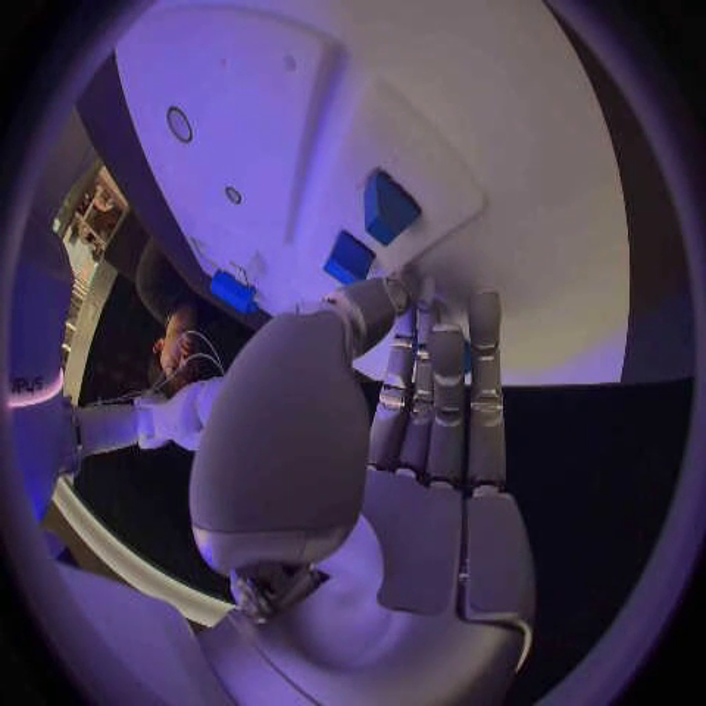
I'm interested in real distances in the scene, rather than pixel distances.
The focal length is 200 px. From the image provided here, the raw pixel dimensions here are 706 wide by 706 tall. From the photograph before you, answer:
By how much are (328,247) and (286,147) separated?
56 millimetres

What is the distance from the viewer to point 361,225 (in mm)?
89

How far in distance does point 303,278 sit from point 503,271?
150 mm

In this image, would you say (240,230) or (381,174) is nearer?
(381,174)

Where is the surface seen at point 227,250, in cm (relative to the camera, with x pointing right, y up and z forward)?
(-11.5, 7.5, 15.1)

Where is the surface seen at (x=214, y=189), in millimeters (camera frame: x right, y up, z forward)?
(-96, 90, 98)

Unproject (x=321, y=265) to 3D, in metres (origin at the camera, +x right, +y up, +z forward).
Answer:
(-0.024, 0.051, 0.137)

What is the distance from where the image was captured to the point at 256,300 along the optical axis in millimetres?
296

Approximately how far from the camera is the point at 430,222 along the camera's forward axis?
72 mm

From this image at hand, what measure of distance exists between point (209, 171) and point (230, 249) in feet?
0.237

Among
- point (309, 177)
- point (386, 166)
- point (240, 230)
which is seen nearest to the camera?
point (386, 166)

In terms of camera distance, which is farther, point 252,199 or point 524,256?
point 252,199

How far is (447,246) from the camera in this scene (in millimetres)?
85

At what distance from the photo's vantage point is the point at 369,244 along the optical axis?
97 mm

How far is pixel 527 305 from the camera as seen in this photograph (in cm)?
8.5

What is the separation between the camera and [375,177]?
63 millimetres

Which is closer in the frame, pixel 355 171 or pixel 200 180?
pixel 355 171

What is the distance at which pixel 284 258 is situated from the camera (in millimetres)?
154

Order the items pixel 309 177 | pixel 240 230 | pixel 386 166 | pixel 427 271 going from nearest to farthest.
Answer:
pixel 386 166, pixel 309 177, pixel 427 271, pixel 240 230

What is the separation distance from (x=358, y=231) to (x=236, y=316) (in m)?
0.608

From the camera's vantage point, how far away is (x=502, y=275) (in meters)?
0.081
